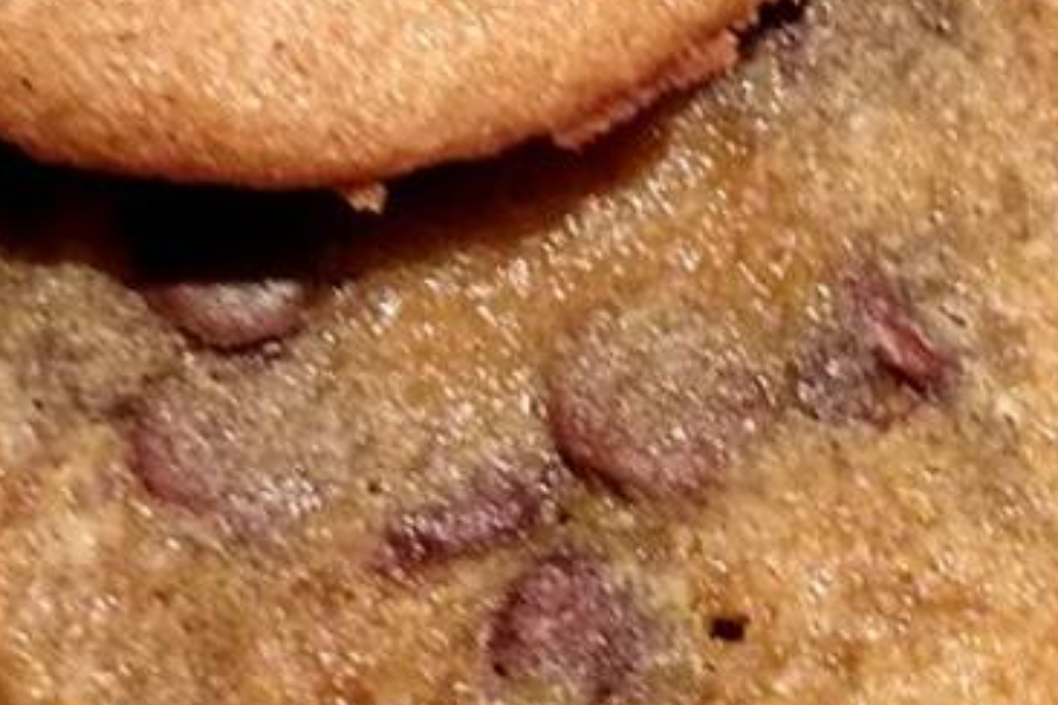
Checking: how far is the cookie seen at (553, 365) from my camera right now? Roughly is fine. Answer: Depth: 0.19 metres.
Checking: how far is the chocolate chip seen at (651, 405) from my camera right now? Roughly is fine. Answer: Depth: 0.19 metres.
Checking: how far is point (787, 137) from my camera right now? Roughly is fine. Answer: Depth: 0.20 metres.
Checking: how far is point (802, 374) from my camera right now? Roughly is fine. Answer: Depth: 0.19 metres.
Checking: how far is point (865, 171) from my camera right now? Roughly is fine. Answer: Depth: 0.20 metres.
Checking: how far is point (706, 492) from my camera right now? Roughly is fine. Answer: Depth: 0.19 metres.
